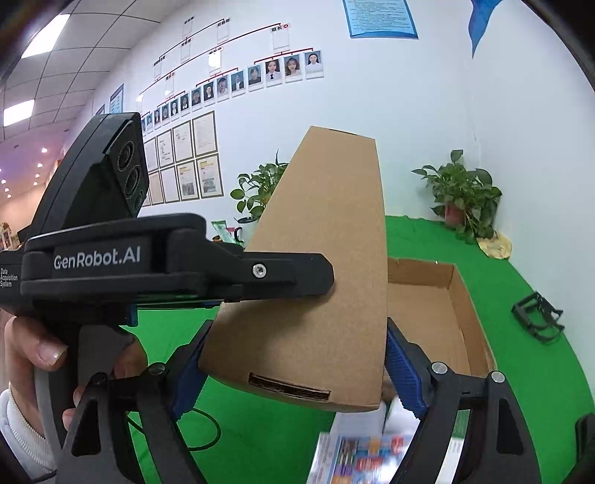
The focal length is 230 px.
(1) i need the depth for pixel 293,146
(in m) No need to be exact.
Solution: Looks like 1.4 meters.
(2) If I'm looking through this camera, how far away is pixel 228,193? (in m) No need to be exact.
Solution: I'd say 1.7 meters.
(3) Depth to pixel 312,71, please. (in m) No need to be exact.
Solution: Roughly 1.1 meters.
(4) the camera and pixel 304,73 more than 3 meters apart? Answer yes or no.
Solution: No
